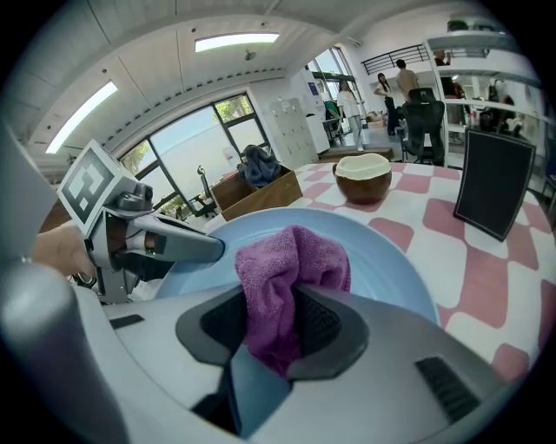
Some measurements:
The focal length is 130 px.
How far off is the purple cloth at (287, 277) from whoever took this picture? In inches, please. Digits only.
3
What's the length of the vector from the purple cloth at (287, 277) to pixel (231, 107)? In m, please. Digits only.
3.90
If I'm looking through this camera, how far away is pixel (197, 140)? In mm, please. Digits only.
2480
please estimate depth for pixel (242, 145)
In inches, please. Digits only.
116
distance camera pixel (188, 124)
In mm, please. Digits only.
2296
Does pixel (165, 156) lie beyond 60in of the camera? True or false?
True
